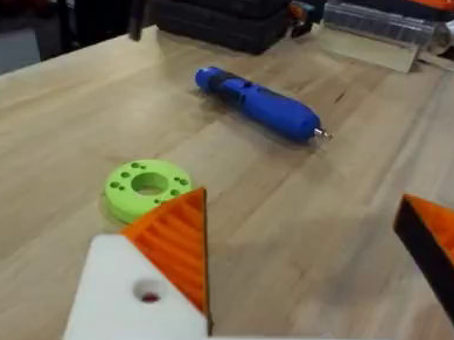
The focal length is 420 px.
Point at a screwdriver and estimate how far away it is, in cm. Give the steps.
Pixel: (257, 101)
Opposite edges: (253, 120), (270, 89)
Apparent span = √((270 − 253)² + (120 − 89)²) = 35 px
Physical span ≈ 4.6 cm
Distance = focal length × physical span ÷ apparent span = 420 × 4.6 ÷ 35 = 55.2 cm
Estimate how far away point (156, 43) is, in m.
0.794
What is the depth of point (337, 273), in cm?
38.2
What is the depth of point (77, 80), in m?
0.647
